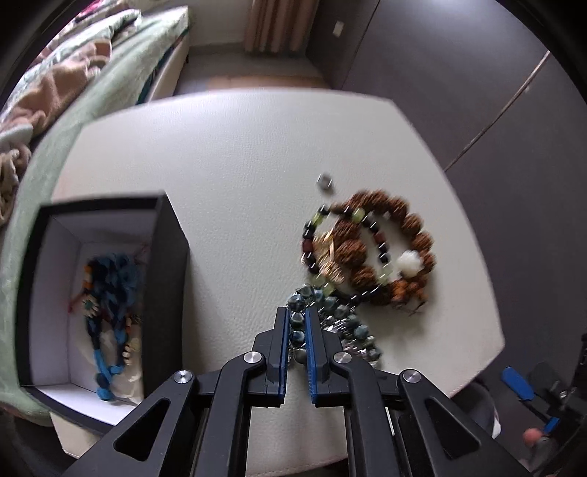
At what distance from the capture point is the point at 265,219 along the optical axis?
15.7 centimetres

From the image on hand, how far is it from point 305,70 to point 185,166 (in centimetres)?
143.0

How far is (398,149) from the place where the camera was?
21.5 cm

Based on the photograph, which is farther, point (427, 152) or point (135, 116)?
point (427, 152)

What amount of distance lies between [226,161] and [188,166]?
3.3cm

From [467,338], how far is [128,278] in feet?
0.87

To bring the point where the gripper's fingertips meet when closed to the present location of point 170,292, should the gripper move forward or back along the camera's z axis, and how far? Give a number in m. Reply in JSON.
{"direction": "back", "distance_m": 0.027}

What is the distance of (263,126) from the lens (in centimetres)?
19.1

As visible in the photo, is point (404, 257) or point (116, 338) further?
point (404, 257)

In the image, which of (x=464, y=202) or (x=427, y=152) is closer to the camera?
(x=427, y=152)

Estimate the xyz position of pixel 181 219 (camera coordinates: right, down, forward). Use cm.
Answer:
(-8.1, -2.5, 14.5)

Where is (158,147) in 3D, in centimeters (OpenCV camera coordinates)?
(-12.6, -9.8, 16.3)

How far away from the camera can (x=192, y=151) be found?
167 millimetres

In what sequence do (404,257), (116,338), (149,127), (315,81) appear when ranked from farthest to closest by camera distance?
(315,81) > (149,127) > (404,257) > (116,338)

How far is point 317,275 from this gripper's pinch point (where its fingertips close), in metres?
0.03

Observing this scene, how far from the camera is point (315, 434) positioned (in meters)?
0.11

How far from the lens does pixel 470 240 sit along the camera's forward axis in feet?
0.61

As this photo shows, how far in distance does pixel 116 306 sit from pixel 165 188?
9.7cm

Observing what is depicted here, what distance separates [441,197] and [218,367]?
0.25 metres

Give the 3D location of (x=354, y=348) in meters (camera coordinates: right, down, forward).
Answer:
(0.038, 0.059, 0.130)

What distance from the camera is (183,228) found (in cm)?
14.3

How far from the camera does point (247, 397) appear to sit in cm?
6.3

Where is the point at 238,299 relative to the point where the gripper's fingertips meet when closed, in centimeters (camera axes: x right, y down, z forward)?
(-3.5, -0.7, 0.4)

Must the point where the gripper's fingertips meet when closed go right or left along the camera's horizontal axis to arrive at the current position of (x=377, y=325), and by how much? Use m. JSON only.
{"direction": "right", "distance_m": 0.057}

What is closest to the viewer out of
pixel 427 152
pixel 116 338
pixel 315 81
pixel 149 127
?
pixel 116 338

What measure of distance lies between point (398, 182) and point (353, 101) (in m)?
0.14

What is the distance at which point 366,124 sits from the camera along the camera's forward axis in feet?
0.73
